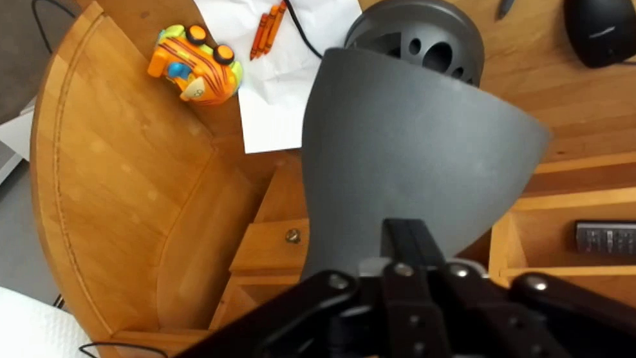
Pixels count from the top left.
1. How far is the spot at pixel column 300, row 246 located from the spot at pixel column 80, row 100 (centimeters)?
34.7 cm
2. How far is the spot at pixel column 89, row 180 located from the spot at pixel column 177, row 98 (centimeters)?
21.5 cm
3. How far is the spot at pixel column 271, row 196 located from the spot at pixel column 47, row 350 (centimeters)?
44.3 cm
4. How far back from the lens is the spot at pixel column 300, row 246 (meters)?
0.612 m
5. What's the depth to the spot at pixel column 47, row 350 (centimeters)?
75.4 cm
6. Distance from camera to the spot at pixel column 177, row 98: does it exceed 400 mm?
yep
